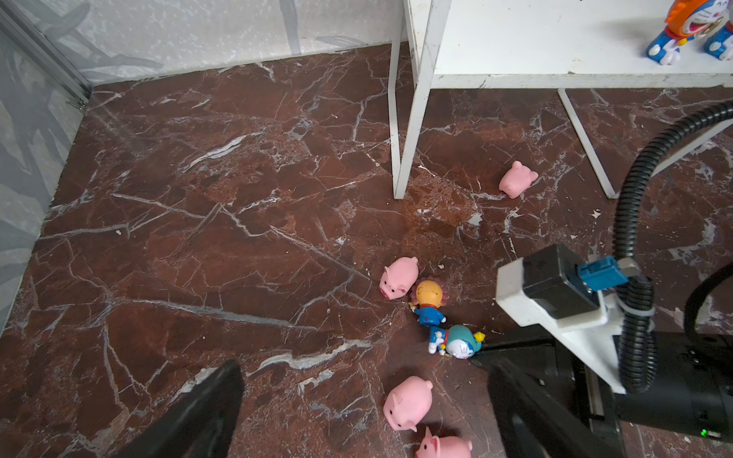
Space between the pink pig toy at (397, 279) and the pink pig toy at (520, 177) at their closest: 15.2 cm
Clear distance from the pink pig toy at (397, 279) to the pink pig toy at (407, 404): 6.9 cm
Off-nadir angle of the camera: 27 degrees
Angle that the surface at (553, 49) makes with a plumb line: 90 degrees
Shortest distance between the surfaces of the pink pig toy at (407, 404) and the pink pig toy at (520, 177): 23.3 cm
